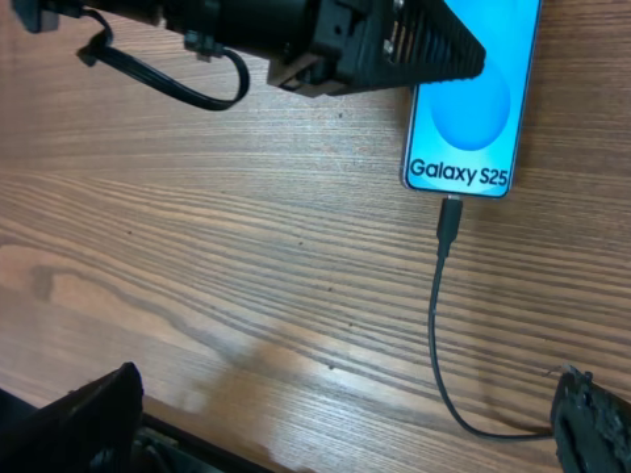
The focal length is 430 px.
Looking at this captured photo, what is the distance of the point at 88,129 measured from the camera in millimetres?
462

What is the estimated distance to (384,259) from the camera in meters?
0.304

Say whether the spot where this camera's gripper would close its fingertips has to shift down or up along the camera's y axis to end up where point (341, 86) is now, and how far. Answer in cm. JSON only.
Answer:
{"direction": "up", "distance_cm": 10.4}

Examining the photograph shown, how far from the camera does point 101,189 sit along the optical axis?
458mm

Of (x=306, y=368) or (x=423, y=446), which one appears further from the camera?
(x=306, y=368)

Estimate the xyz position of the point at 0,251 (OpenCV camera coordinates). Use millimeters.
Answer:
(-399, 19, 570)

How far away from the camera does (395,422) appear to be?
12.18 inches

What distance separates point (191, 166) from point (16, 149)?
0.938 feet

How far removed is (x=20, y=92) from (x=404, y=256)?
49.8 cm

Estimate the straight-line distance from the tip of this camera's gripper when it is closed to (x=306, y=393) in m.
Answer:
0.269

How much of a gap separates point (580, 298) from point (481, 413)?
0.100 m

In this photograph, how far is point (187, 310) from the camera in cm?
40.8

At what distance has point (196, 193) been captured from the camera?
391mm

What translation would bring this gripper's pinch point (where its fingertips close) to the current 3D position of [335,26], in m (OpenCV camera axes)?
(0.001, -0.116, 0.071)

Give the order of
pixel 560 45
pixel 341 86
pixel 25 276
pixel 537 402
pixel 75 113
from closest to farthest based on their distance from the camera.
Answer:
pixel 341 86 < pixel 560 45 < pixel 537 402 < pixel 75 113 < pixel 25 276

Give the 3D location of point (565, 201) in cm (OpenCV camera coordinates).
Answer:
(14.9, -2.1, 24.2)

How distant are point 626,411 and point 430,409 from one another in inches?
9.61

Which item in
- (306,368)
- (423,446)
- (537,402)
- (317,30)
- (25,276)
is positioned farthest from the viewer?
(25,276)

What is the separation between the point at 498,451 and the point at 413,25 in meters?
0.264

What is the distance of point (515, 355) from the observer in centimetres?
26.2

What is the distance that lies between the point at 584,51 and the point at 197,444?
1.417 ft

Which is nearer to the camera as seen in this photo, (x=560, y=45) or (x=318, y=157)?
(x=560, y=45)

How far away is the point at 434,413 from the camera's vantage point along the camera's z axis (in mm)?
293

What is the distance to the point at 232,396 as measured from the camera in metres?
0.389

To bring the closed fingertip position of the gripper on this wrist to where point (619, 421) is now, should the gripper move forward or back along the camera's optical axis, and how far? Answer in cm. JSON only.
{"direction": "back", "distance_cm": 2.6}

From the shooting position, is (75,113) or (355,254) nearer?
(355,254)

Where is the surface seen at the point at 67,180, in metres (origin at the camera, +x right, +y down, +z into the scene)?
(-0.271, -0.061, 0.487)
